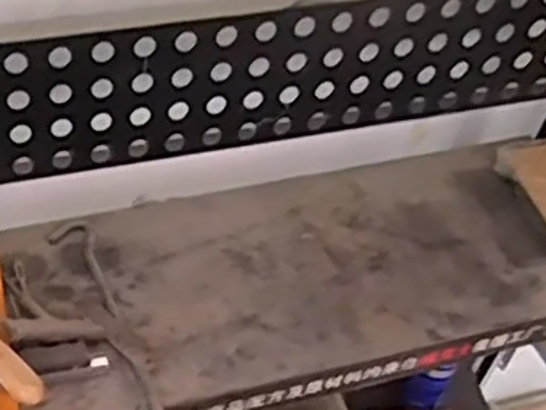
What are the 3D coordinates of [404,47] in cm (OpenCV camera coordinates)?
(10.3, -12.5, 74.2)

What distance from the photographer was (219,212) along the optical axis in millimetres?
794

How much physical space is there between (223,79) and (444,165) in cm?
28.5

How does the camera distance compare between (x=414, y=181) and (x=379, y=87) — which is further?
(x=414, y=181)

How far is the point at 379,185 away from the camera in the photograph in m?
0.844

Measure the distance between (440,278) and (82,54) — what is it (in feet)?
1.167

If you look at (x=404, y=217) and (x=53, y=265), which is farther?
(x=404, y=217)

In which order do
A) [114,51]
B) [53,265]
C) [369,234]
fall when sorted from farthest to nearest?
[369,234] → [53,265] → [114,51]

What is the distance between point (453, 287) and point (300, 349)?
0.154 meters

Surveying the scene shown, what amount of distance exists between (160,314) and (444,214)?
0.289 meters

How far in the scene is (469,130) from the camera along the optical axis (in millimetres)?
966

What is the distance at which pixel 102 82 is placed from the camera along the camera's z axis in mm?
645

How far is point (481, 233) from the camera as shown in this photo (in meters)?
0.814

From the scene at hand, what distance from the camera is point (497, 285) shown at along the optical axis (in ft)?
2.522

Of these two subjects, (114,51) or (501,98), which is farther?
(501,98)

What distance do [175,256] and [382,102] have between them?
221mm

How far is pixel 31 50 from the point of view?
1.976 feet

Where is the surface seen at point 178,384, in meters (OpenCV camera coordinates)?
(-0.071, 0.136, 0.644)

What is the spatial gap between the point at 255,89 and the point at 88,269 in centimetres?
20.0

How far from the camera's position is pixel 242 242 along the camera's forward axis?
0.768m

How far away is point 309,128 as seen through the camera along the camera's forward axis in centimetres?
77.3

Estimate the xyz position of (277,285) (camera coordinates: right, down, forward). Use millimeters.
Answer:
(3, 69, 741)

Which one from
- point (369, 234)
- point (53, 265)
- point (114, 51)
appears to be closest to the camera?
point (114, 51)
